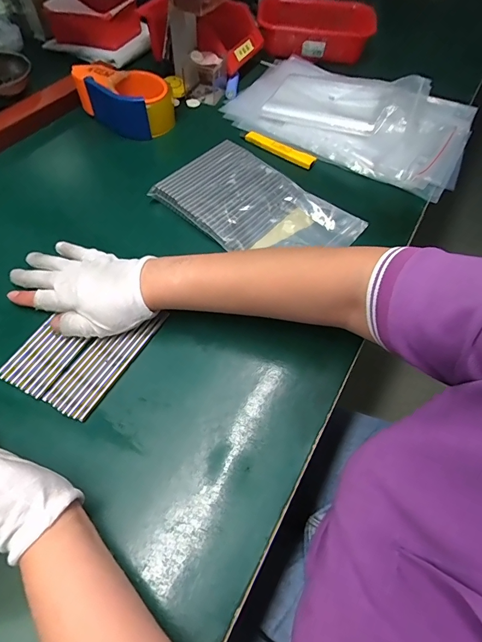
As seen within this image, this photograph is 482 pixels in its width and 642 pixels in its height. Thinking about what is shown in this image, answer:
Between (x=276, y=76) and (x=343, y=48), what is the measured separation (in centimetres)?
13.5

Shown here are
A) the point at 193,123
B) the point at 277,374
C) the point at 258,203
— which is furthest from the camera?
the point at 193,123

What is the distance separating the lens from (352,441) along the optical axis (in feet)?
1.818

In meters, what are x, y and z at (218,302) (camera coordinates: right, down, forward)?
(-0.021, -0.018, 0.361)

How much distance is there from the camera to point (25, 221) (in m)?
0.466

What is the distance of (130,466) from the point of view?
32.4 cm

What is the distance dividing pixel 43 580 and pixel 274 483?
175 mm

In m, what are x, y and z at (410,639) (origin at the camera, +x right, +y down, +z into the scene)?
(0.092, 0.173, 0.203)

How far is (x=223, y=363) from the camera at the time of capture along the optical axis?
37.7cm

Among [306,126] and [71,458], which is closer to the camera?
[71,458]

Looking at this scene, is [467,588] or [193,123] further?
[193,123]

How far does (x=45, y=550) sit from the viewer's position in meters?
0.238

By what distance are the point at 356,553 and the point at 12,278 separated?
0.419 metres

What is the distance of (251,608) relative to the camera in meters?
0.457

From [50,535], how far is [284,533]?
1.312 feet

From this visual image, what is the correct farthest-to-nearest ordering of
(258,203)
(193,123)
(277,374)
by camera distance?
(193,123) > (258,203) > (277,374)

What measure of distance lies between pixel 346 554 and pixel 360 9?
90.9 cm

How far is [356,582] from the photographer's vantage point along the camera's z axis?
250 mm

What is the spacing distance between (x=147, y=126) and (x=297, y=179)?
0.235 meters

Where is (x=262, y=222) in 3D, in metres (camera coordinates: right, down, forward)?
(0.026, -0.122, 0.464)

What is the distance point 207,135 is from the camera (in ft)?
1.987

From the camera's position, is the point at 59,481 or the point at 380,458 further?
the point at 380,458

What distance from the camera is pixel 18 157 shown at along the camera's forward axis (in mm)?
527
